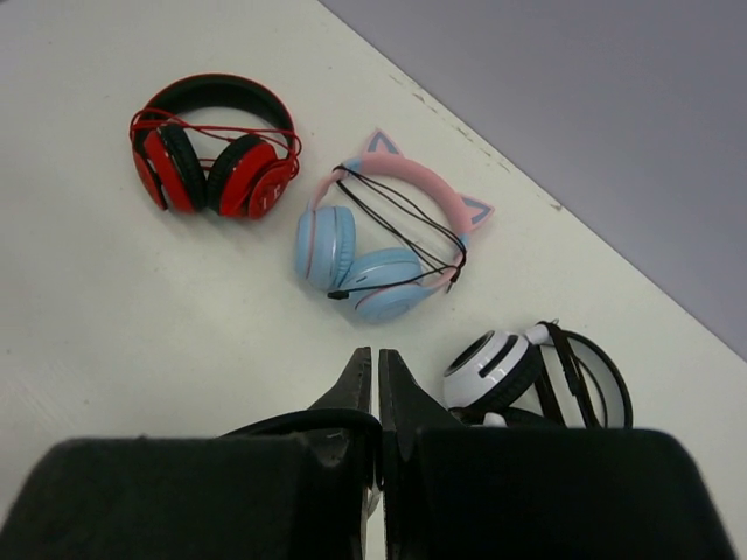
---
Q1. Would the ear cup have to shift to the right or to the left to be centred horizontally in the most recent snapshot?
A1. Right.

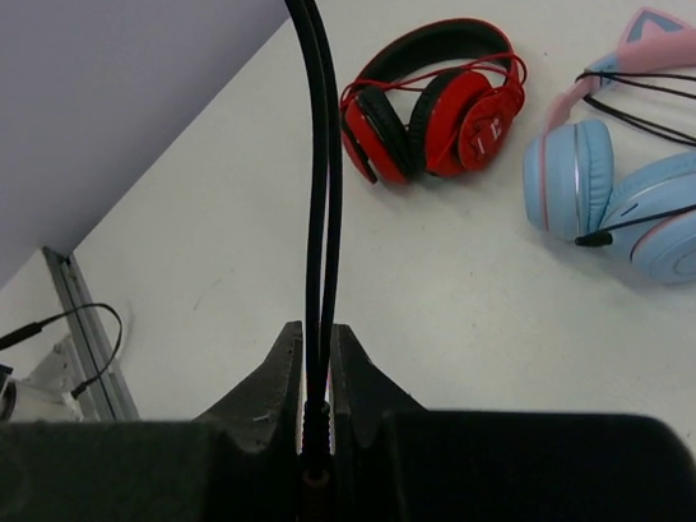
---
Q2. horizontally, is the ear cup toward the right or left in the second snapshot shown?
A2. Right.

